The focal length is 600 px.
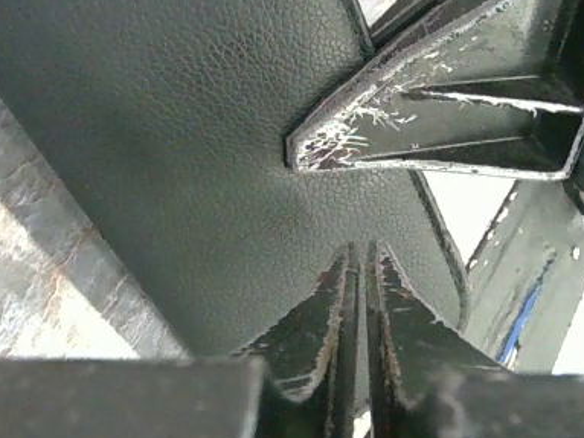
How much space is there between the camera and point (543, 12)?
0.472ft

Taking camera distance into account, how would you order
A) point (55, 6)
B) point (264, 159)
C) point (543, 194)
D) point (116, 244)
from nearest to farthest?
1. point (55, 6)
2. point (264, 159)
3. point (116, 244)
4. point (543, 194)

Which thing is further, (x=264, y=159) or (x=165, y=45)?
(x=264, y=159)

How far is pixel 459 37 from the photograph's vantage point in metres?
0.143

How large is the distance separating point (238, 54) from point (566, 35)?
8.7 centimetres

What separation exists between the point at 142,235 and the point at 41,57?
0.188 ft

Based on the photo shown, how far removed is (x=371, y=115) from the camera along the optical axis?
0.157 m

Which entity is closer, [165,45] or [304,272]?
[165,45]

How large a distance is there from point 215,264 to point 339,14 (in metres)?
0.084

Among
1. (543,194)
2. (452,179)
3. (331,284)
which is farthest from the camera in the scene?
(543,194)

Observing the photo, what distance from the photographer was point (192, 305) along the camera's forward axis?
0.198 meters

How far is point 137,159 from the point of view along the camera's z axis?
16.7 cm

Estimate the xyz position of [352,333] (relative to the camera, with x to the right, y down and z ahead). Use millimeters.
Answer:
(9, 17, 90)

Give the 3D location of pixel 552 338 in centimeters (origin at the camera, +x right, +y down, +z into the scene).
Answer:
(17.1, 7.9, 38.0)

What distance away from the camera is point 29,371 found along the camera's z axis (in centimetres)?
3.7

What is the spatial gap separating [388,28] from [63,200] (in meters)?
0.111

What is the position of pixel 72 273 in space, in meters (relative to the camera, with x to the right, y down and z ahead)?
(-0.067, 0.016, 0.194)

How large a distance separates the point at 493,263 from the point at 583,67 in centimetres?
21.1

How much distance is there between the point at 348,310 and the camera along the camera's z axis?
0.102 m

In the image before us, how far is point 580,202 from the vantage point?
1.299ft

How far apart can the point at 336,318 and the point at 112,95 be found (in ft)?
0.299

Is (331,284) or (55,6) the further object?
(55,6)

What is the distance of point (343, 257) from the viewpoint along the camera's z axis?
133 mm
